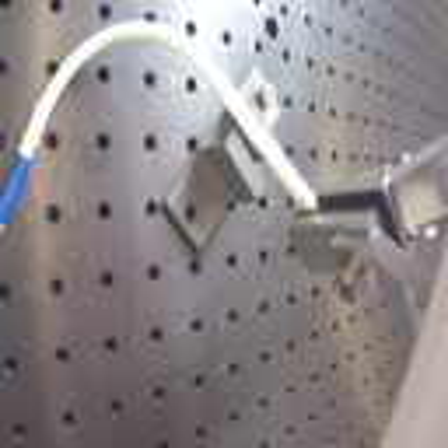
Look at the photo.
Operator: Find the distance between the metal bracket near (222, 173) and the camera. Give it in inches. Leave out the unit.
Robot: 7.5
